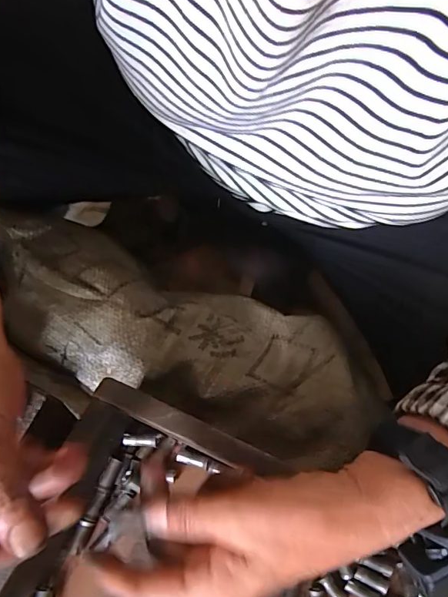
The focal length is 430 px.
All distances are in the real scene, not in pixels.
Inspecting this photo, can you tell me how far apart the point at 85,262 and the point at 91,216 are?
40.2 centimetres

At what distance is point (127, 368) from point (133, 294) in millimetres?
63

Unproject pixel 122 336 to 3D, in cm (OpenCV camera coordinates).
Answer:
(-7.8, 3.5, 35.4)

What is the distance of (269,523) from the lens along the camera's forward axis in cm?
17.9

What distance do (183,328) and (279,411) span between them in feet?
0.346

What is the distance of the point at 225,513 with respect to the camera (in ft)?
0.616

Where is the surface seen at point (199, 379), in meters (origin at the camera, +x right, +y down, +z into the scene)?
(-0.018, 0.068, 0.344)

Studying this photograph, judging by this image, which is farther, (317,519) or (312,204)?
(312,204)

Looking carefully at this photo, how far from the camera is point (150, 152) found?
24.36 inches

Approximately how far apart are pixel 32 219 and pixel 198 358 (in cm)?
19.7

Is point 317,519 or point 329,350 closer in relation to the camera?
point 317,519

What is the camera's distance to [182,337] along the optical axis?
364 mm

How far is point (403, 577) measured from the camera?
0.255 metres

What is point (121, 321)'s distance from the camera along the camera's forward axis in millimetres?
357

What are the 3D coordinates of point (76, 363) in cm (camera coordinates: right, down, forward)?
(-11.5, 5.7, 35.5)

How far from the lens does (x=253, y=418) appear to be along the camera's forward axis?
0.338 metres

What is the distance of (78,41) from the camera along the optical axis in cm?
55.4

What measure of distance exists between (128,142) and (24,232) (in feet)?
0.767

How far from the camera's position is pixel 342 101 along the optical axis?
26.4 cm

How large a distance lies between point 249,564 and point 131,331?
214 millimetres
